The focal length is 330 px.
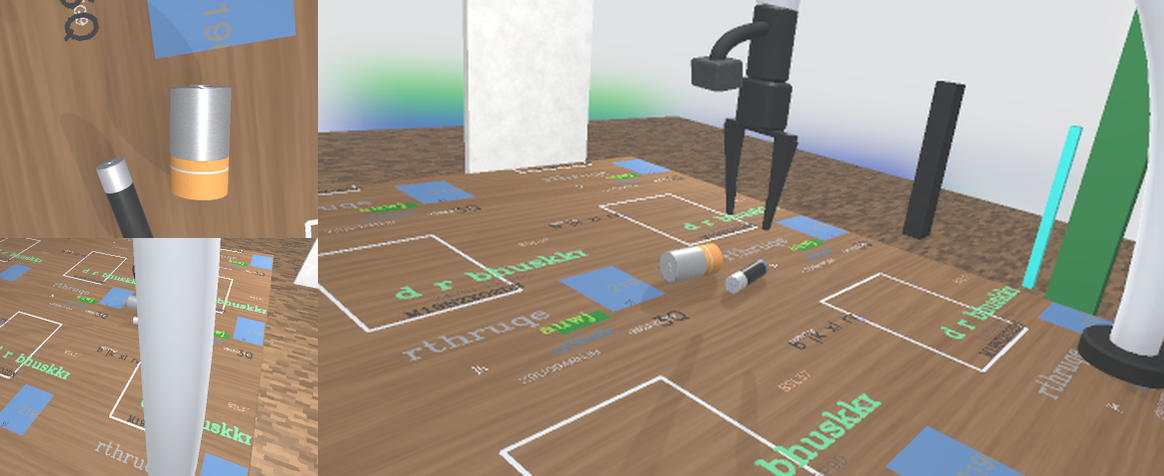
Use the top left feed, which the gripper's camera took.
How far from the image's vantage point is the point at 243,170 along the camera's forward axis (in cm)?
22.2

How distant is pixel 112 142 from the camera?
20.7 cm

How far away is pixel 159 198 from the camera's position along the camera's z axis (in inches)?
8.49

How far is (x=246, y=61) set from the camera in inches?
8.40

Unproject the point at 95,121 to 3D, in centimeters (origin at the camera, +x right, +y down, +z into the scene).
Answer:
(-3.9, 0.2, 20.3)

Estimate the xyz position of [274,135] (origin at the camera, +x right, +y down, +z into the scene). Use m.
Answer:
(0.071, 0.011, 0.222)

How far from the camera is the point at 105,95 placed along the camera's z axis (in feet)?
0.66

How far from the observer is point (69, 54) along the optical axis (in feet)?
0.64

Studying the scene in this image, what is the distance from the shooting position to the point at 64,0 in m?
0.19

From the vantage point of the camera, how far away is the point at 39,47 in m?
0.19

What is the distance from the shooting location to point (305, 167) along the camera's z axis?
0.23 metres

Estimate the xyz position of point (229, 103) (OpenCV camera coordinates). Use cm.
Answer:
(3.7, -0.8, 18.8)
